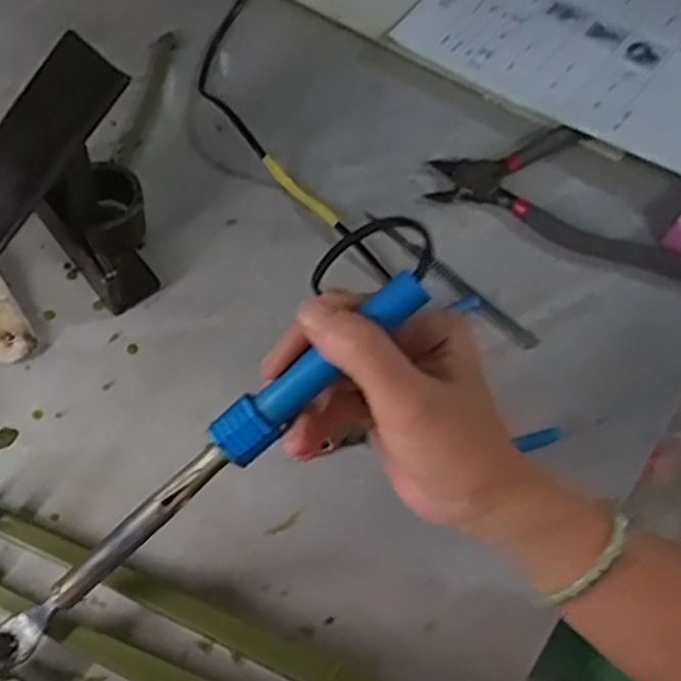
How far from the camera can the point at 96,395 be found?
49.1 cm

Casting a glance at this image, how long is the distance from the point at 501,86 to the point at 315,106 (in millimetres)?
136

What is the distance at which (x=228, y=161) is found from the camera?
0.605m

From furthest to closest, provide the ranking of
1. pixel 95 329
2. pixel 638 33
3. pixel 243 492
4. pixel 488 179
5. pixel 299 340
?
pixel 638 33 > pixel 488 179 > pixel 95 329 > pixel 243 492 > pixel 299 340

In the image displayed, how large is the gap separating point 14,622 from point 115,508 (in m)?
0.092

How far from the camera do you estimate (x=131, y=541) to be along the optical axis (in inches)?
14.41

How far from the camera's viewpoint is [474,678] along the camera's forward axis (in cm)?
42.7

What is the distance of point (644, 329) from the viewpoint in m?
0.560

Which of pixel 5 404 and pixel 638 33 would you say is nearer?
pixel 5 404

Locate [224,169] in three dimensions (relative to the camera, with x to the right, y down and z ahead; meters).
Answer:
(-0.088, -0.121, 0.606)

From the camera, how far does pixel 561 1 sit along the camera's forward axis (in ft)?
2.339

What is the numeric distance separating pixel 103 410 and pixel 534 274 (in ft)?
0.983

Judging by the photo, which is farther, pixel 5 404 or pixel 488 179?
pixel 488 179

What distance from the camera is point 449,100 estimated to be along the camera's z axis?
2.168 ft

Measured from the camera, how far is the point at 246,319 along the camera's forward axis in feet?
1.718

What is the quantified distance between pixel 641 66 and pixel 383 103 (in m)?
0.195

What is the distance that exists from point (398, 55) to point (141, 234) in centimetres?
25.2

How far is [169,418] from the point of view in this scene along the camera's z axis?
1.597ft

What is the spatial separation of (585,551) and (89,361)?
311 millimetres

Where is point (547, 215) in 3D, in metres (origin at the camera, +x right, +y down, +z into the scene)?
(0.133, -0.079, 0.593)

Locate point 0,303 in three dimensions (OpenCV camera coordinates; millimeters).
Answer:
(-221, -25, 504)

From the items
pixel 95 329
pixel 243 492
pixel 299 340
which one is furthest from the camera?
pixel 95 329

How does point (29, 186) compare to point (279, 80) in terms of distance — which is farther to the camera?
point (279, 80)
